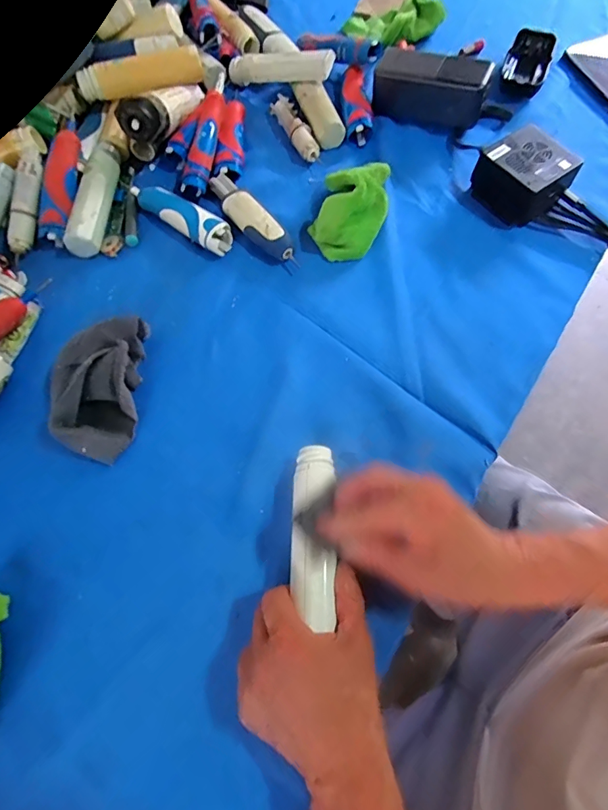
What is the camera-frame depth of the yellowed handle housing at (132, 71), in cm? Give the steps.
Opposite edges: (78, 88), (202, 61)
Actual size across the view ≈ 14.8 cm
Apparent size = √((202 - 78)² + (88 - 61)²) = 127 px
Focal length ≈ 430 px
Depth = focal length · actual size / apparent size = 430 · 14.8 / 127 = 50.1 cm
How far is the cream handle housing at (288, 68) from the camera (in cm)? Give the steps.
Opposite edges: (228, 70), (333, 65)
Actual size across the view ≈ 12.8 cm
Apparent size = √((333 - 228)² + (70 - 65)²) = 105 px
Depth = focal length · actual size / apparent size = 430 · 12.8 / 105 = 52.4 cm
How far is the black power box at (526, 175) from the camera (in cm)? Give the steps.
Opposite edges: (552, 138), (493, 216)
Actual size across the view ≈ 10.4 cm
Apparent size = √((552 - 493)² + (216 - 138)²) = 98 px
Depth = focal length · actual size / apparent size = 430 · 10.4 / 98 = 45.6 cm
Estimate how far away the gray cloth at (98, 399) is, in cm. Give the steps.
Opposite edges: (117, 316), (100, 463)
Actual size across the view ≈ 13.3 cm
Apparent size = √((117 - 100)² + (463 - 316)²) = 148 px
Depth = focal length · actual size / apparent size = 430 · 13.3 / 148 = 38.6 cm
